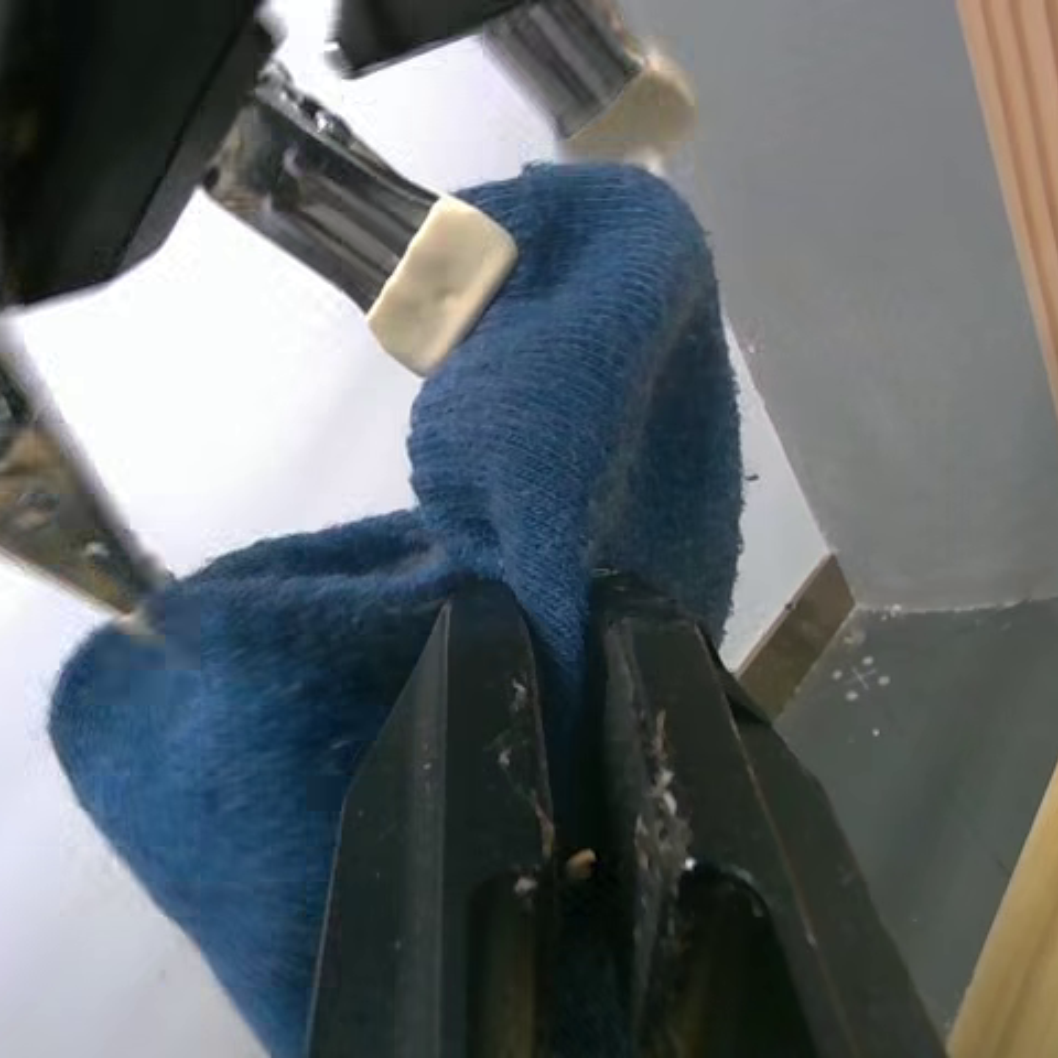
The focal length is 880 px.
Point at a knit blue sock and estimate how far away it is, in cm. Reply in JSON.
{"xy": [580, 419], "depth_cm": 8.9}
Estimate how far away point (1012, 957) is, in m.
0.202
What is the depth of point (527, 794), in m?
0.063
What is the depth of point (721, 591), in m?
0.126
